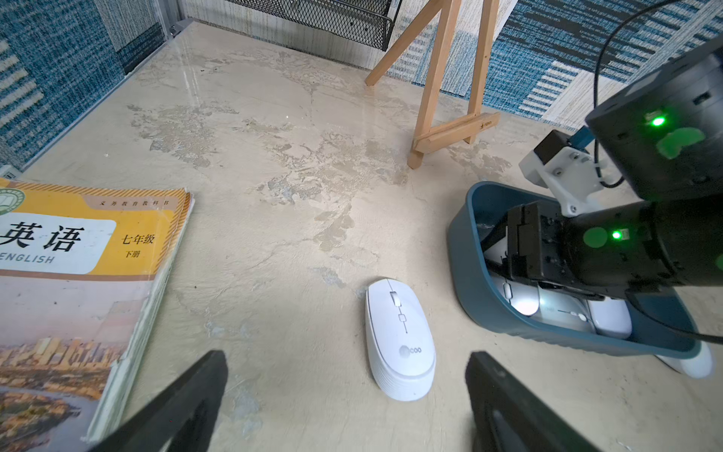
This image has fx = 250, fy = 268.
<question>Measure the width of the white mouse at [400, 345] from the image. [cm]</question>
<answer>5.7 cm.</answer>
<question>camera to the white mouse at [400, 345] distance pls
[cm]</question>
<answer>21.0 cm.</answer>
